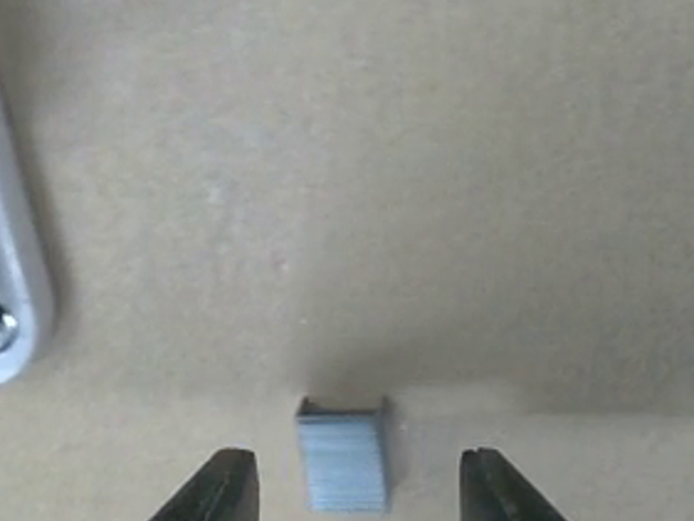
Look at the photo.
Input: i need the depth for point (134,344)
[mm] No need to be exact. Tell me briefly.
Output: Maybe 166 mm.
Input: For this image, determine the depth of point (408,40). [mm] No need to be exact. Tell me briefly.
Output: 140 mm or so.
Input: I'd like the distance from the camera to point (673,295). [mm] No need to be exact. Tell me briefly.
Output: Depth: 149 mm.
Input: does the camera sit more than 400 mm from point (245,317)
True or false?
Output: false
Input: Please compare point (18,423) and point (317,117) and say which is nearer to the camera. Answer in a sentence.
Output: Point (317,117) is the nearer one.
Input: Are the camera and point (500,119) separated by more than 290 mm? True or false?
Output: false
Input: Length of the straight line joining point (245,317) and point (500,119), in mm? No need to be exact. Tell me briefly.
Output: About 48 mm apart.
